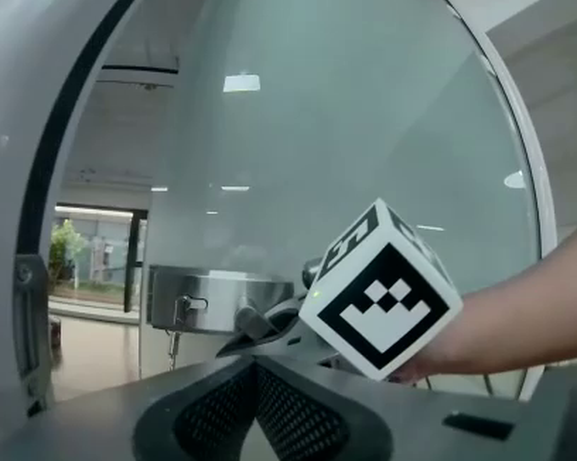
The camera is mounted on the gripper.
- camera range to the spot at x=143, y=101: 2.45 m
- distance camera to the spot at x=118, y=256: 2.79 m
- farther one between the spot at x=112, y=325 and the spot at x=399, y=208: the spot at x=112, y=325
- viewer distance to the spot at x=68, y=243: 2.42 m
